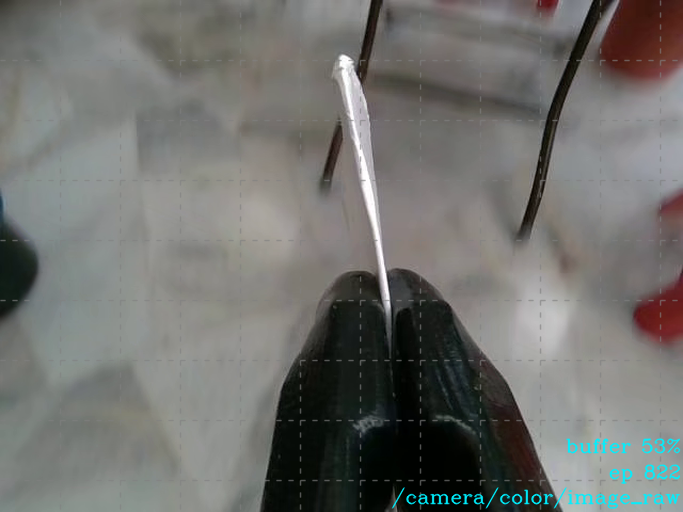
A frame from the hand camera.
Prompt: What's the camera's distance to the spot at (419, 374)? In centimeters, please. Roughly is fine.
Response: 6

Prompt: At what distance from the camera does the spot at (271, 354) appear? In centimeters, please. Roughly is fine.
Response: 74

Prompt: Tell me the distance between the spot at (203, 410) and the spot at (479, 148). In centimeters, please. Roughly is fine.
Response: 76

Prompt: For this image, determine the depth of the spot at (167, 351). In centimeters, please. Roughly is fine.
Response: 75

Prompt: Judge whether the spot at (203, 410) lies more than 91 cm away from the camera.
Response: No.

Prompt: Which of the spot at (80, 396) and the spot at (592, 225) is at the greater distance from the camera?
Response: spot at (592, 225)

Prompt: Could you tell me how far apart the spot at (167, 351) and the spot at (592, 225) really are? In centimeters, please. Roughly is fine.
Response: 85

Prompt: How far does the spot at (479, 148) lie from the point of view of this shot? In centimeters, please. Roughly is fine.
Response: 96

